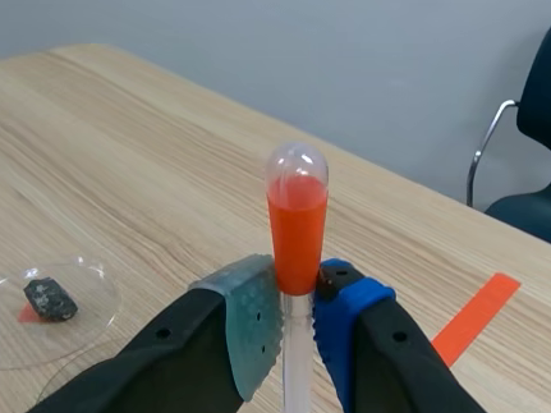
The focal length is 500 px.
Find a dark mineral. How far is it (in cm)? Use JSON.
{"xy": [50, 301], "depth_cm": 30.1}
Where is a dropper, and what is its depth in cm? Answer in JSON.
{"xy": [298, 166], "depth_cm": 8.0}
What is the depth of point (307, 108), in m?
1.02
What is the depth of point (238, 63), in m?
0.97
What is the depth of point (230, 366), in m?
0.10
